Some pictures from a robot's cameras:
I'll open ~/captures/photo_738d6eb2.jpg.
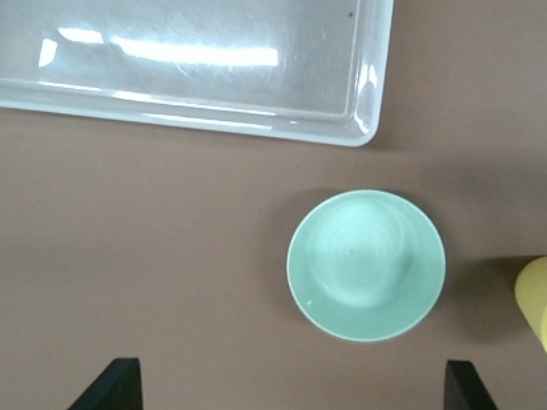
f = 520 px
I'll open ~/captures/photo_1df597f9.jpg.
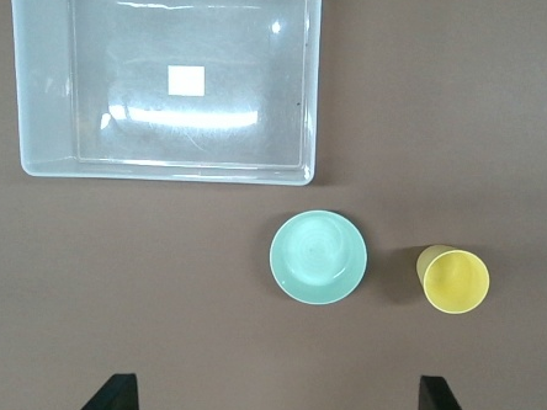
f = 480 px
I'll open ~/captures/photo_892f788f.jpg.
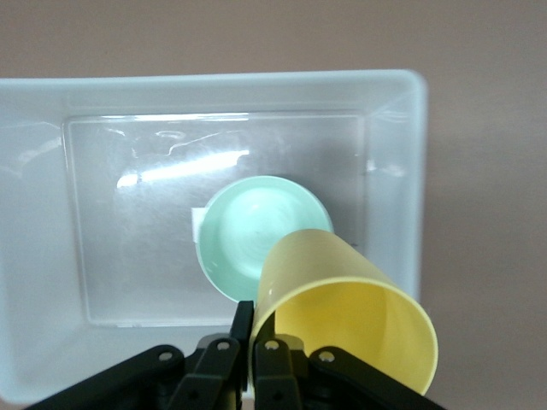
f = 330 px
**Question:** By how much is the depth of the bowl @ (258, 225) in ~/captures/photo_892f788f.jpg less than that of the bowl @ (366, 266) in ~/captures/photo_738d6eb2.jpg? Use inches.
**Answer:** 3.7 inches

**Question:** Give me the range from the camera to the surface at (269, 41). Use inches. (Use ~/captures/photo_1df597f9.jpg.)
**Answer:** 23.5 inches

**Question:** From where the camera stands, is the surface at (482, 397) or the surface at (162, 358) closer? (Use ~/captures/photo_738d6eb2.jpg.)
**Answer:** the surface at (482, 397)

